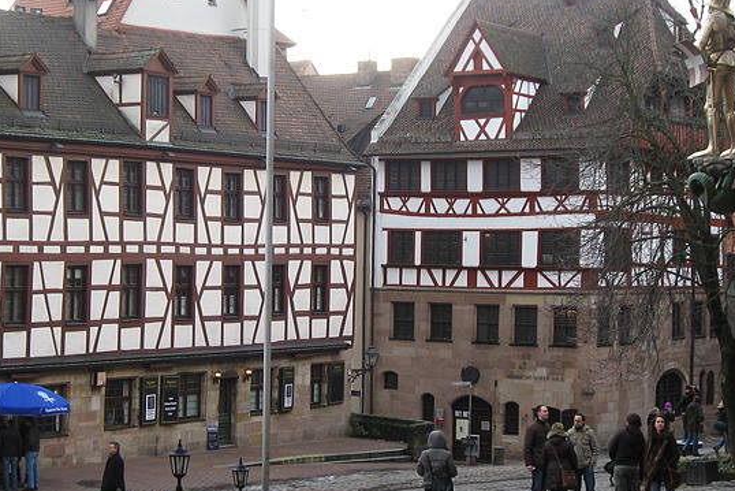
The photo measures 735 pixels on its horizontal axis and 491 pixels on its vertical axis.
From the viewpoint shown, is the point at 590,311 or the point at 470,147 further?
the point at 470,147

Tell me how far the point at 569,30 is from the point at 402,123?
588 centimetres

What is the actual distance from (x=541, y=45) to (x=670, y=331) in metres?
9.34

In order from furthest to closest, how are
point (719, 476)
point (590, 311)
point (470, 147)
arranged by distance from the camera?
1. point (470, 147)
2. point (590, 311)
3. point (719, 476)

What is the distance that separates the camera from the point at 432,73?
47172mm

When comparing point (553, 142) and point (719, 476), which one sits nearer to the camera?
point (719, 476)

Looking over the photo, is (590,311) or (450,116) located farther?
(450,116)

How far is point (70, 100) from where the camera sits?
33923 millimetres

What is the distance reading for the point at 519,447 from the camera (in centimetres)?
4310

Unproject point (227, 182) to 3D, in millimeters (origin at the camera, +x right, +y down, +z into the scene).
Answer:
(-3387, -1520, 37276)

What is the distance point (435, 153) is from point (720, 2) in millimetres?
30156

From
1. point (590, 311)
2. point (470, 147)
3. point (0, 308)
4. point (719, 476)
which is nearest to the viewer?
point (719, 476)

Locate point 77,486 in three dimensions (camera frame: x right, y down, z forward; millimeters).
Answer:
(-5577, 4622, 29573)

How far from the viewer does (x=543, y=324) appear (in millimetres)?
43288

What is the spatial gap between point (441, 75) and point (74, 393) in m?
18.5

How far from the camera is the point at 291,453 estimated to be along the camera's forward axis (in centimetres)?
3635

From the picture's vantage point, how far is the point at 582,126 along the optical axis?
42.7m

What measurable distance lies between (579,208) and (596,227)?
11166 mm

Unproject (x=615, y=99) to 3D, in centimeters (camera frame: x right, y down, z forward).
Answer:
(663, -392, 4164)

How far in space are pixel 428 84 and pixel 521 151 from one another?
4701mm

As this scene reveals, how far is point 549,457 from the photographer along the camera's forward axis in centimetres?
1938

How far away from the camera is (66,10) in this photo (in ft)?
139

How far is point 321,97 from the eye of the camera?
5783 centimetres
